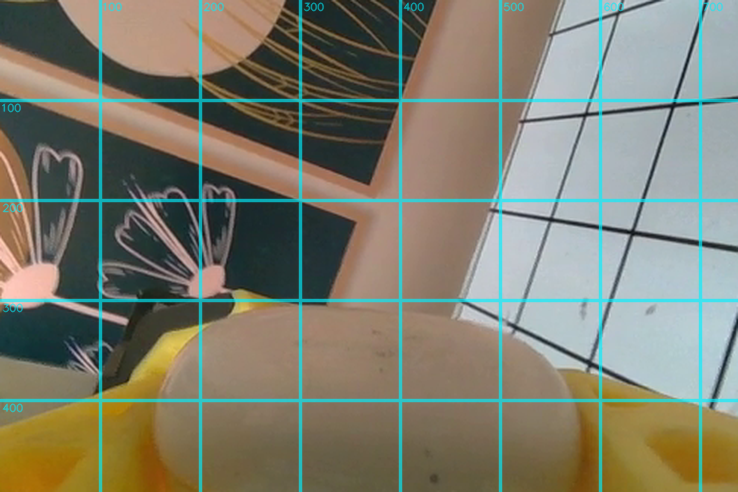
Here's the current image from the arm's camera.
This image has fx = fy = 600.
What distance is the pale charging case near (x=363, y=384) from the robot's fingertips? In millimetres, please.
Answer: 24 millimetres
